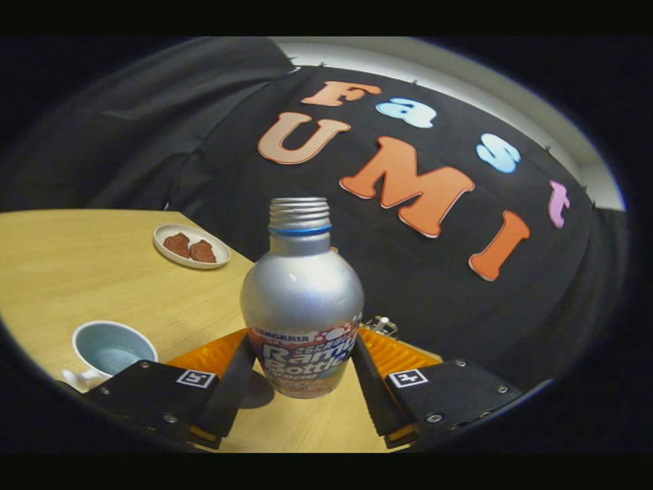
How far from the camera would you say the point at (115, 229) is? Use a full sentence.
From the lens, the point at (115, 229) is about 36.2 cm away.
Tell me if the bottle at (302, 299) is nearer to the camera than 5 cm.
no
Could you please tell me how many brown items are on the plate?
Two brown items
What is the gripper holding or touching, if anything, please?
A silver bottle with a printed label
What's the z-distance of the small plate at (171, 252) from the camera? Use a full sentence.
From the viewpoint of this photo, the small plate at (171, 252) is 41.4 cm away.
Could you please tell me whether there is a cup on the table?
Yes, there is a cup on the table.
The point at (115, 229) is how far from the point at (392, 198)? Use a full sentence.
As the crow flies, the point at (392, 198) to the point at (115, 229) is 80.7 cm.
